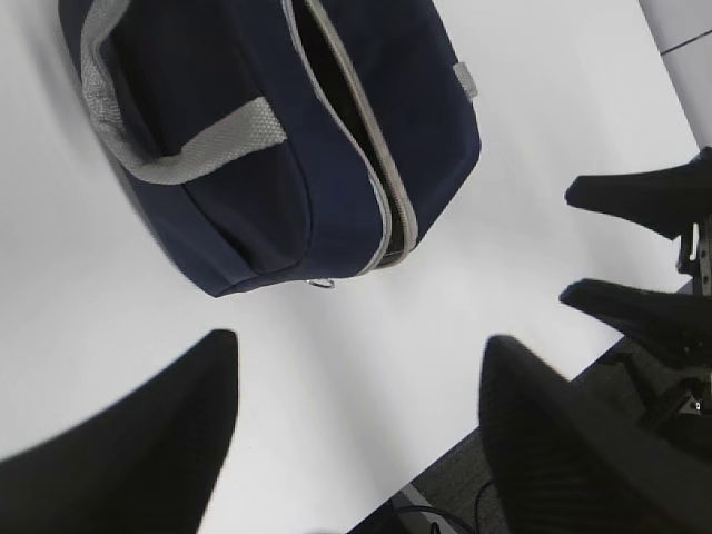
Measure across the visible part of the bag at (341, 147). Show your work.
Real size: about 18.2 cm
Endpoints: (107, 147), (480, 147)
Size in pixels = 480 - 107 = 373 px
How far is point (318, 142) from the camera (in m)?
0.220
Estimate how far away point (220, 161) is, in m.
0.224
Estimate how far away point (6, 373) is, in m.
0.317
